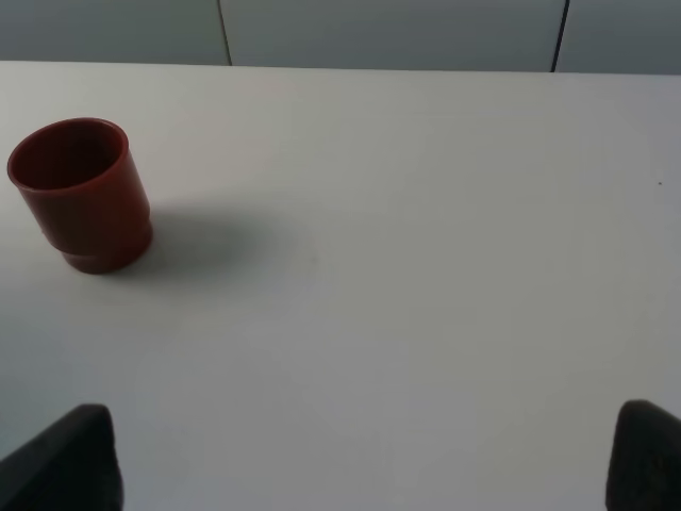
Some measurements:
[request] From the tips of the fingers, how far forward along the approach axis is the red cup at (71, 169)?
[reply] approximately 342 millimetres
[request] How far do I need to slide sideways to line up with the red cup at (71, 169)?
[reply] 178 millimetres left
